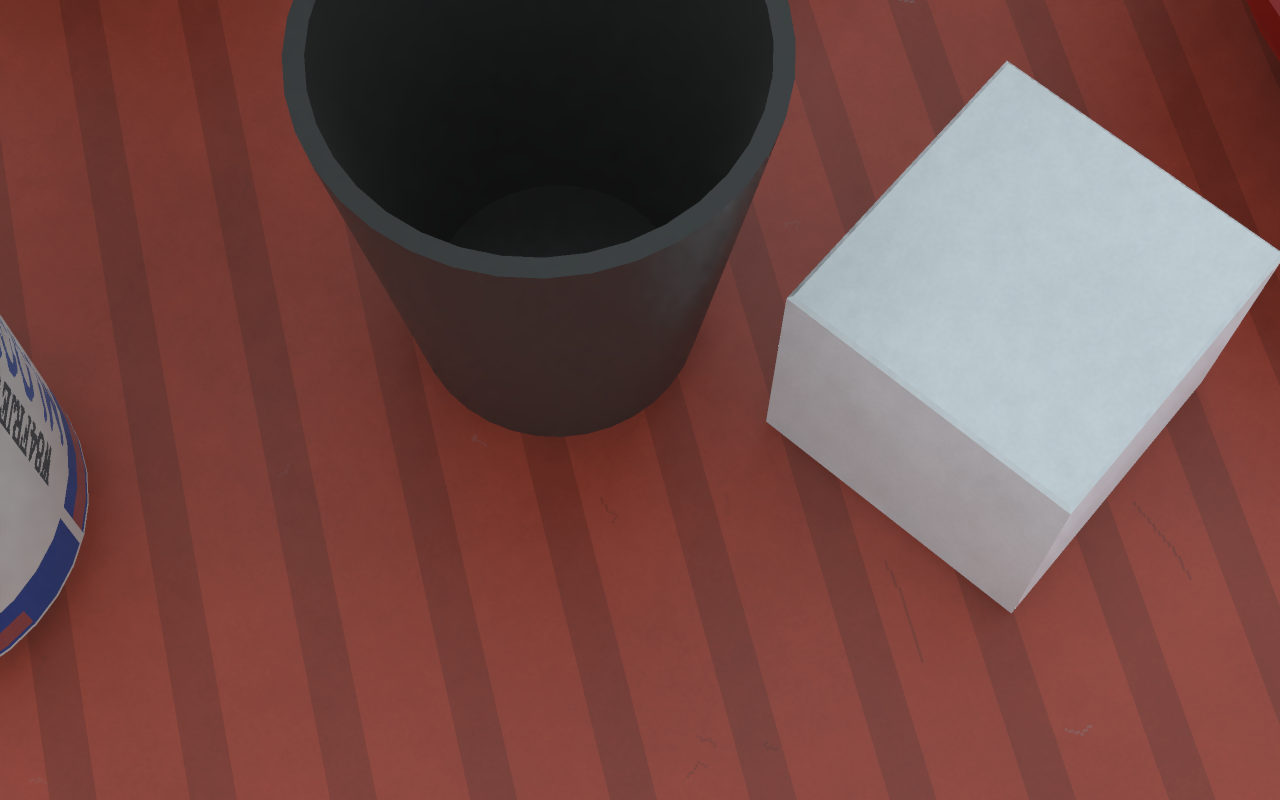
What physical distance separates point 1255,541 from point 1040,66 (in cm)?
9.5

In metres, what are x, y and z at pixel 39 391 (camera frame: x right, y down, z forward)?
(-0.090, -0.001, 0.304)

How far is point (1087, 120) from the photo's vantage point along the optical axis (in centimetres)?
30.5

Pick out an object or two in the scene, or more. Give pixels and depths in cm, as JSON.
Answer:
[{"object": "cup", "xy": [543, 179], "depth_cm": 34.9}]

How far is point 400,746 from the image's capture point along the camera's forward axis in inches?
12.46

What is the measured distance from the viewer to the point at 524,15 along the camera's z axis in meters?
0.313

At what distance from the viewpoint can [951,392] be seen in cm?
28.8

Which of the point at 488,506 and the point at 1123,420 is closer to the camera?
the point at 1123,420

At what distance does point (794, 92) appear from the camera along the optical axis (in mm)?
363

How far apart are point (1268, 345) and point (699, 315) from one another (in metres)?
0.103

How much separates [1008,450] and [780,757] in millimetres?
65

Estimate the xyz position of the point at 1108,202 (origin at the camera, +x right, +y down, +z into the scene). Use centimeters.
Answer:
(6.9, -2.9, 30.0)

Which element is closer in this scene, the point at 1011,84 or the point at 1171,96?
the point at 1011,84

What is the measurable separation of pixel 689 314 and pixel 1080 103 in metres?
0.102

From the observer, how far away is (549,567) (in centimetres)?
32.8

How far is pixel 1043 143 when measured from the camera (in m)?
0.304

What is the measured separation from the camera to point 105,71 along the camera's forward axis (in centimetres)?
36.4

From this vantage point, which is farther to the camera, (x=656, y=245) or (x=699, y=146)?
(x=699, y=146)
